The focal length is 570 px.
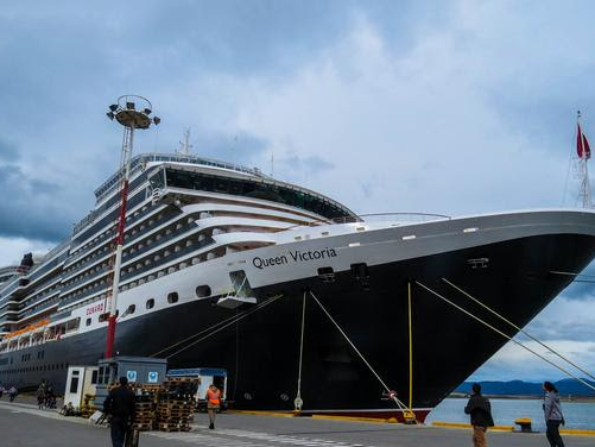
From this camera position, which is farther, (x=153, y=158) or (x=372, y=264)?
(x=153, y=158)

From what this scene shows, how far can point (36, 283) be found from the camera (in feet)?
181

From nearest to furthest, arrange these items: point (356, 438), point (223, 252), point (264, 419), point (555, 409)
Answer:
point (555, 409)
point (356, 438)
point (264, 419)
point (223, 252)

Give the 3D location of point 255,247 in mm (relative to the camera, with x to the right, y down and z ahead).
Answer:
(-1640, 961, 22321)

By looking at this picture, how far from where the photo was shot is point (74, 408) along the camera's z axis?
20996 mm

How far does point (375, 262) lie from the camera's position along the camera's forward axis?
1920 cm

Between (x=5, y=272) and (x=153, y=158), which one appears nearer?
(x=153, y=158)

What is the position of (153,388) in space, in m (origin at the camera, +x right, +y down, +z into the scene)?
(-4.09, 4.68, 16.06)

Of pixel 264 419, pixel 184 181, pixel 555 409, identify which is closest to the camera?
pixel 555 409

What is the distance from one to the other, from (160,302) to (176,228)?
4470 millimetres

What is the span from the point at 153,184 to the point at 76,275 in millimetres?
14824

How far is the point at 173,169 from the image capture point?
27.8m

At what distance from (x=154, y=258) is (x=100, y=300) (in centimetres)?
495

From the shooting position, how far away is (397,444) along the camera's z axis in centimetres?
1145

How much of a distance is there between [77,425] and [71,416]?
4.61 metres

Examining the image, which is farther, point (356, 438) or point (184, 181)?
point (184, 181)

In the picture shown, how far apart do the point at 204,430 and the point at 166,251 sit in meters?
13.4

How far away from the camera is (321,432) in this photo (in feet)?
45.9

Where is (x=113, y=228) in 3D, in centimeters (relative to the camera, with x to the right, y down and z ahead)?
(-1174, 34, 3594)

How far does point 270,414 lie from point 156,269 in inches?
374

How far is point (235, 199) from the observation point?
87.6ft

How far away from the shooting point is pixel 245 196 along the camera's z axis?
1082 inches

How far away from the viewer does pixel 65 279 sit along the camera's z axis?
42231mm
